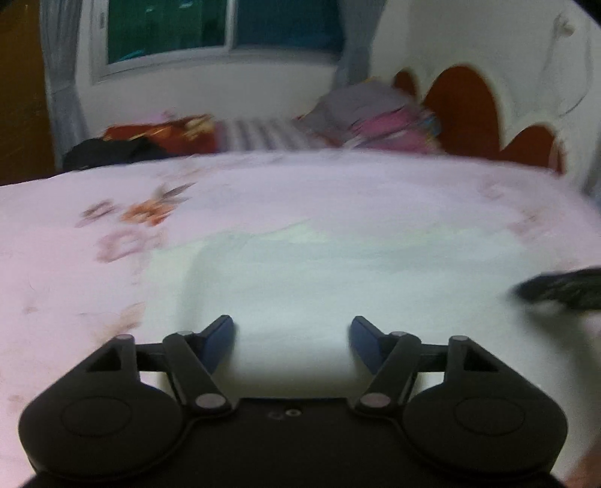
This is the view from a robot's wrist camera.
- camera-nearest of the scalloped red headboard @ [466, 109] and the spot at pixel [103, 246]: The spot at pixel [103, 246]
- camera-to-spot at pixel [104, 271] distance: 19 centimeters
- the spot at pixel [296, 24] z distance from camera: 129 centimeters
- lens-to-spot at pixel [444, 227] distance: 28 centimeters
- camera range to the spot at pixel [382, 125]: 116 centimeters
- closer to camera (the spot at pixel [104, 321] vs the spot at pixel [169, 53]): The spot at pixel [104, 321]
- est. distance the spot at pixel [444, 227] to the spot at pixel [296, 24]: 173 centimeters
